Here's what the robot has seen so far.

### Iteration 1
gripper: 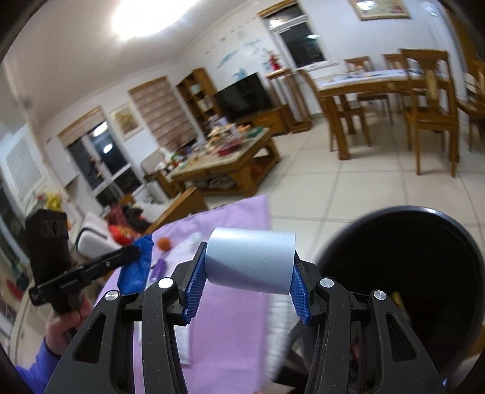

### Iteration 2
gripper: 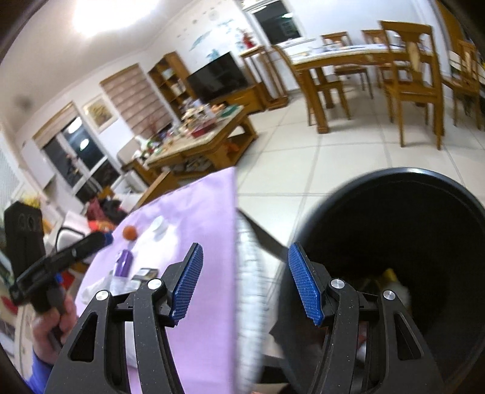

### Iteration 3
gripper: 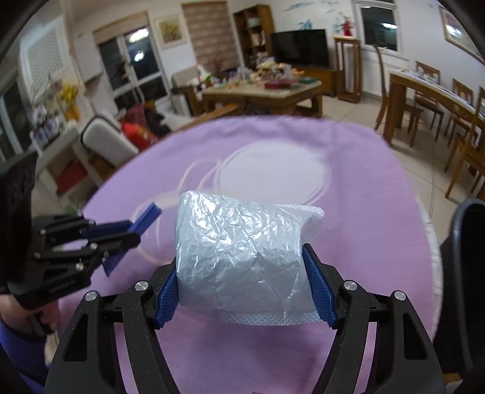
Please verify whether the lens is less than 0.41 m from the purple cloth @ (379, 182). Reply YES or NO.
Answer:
YES
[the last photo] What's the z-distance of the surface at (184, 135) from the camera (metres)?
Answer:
approximately 0.39 m
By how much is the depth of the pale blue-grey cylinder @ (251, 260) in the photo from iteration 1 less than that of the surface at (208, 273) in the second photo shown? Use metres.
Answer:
0.12 m
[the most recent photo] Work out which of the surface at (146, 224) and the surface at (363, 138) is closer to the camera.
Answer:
the surface at (146, 224)
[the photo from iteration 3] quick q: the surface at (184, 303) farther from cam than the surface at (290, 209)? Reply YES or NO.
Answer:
NO
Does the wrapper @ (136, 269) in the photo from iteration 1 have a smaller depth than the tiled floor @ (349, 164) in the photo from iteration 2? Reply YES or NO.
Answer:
YES
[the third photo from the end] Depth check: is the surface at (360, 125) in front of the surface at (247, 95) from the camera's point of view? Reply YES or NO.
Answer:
YES
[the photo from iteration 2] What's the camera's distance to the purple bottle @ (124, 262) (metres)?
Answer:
approximately 0.31 m
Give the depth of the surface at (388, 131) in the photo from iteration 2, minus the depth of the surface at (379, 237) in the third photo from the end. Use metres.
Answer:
1.04 m
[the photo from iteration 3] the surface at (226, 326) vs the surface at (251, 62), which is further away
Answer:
the surface at (251, 62)
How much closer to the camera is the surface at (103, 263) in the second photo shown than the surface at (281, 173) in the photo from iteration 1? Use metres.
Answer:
1.69 m
